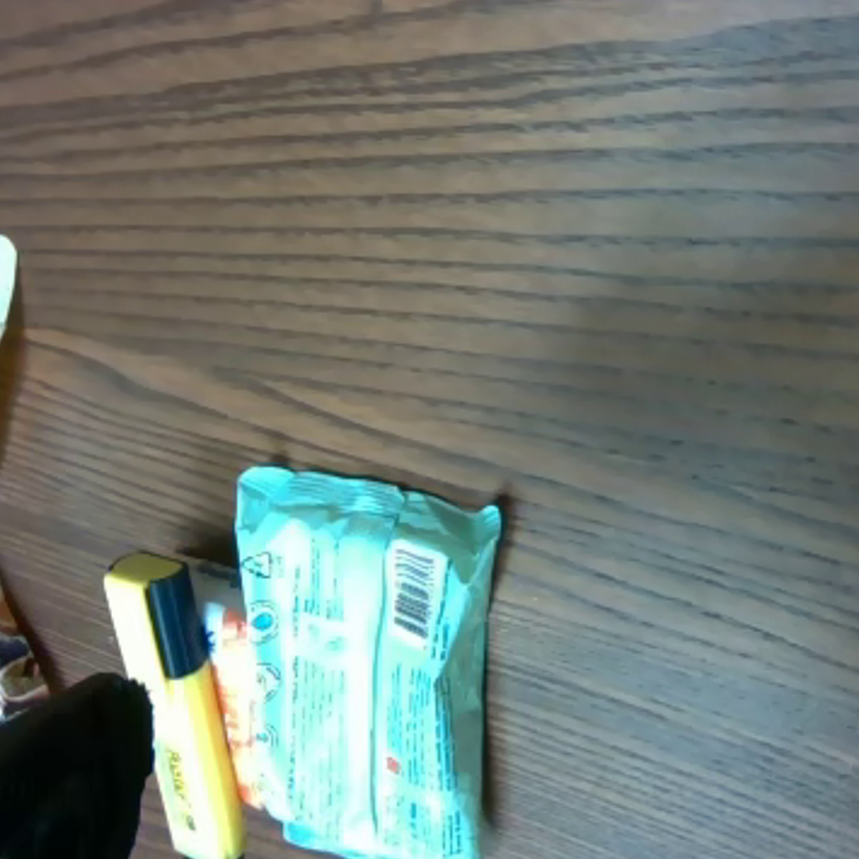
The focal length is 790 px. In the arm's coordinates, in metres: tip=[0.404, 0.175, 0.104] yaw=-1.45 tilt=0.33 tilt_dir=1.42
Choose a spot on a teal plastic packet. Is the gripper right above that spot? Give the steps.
Teal plastic packet: pixel (369, 557)
Going straight down, the gripper lands at: (674, 431)
Error right in the image ≈ -0.077 m
Error up in the image ≈ -0.040 m
Image right, in the arm's axes = (cos(yaw), sin(yaw)) = (cos(-1.45), sin(-1.45)) = (0.121, -0.993)
Image up, in the arm's axes = (-sin(yaw), cos(yaw)) = (0.993, 0.121)
Move = error right · image right + error up · image up = -0.077 · (0.121, -0.993) + (-0.040) · (0.993, 0.121) = (-0.049, 0.072) m
Target = tip + move = (0.404, 0.175) + (-0.049, 0.072) = (0.355, 0.247) m
Distance to move = √((-0.049)² + 0.072²) = 0.087 m
Lined up (within 0.02 m)? 0.087 ≥ 0.02, so no
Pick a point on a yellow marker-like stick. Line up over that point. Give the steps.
Yellow marker-like stick: pixel (146, 581)
Going straight down, the gripper lands at: (674, 431)
Error right in the image ≈ -0.139 m
Error up in the image ≈ -0.050 m
Image right, in the arm's axes = (cos(yaw), sin(yaw)) = (cos(-1.45), sin(-1.45)) = (0.121, -0.993)
Image up, in the arm's axes = (-sin(yaw), cos(yaw)) = (0.993, 0.121)
Move = error right · image right + error up · image up = -0.139 · (0.121, -0.993) + (-0.050) · (0.993, 0.121) = (-0.066, 0.132) m
Target = tip + move = (0.404, 0.175) + (-0.066, 0.132) = (0.338, 0.307) m
Distance to move = √((-0.066)² + 0.132²) = 0.148 m
Already lined up (within 0.02 m)? 0.148 ≥ 0.02, so no
